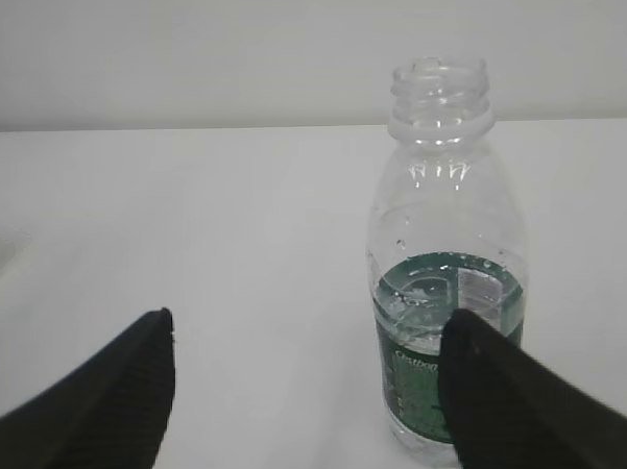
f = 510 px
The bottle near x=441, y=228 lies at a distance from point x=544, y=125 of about 34.4 cm.
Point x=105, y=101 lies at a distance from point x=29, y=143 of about 10.7 cm.
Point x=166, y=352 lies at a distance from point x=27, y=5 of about 57.6 cm.
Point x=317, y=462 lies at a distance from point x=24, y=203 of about 39.2 cm.
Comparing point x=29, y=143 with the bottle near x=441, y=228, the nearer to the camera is the bottle near x=441, y=228.
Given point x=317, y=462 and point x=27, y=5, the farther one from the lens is point x=27, y=5.
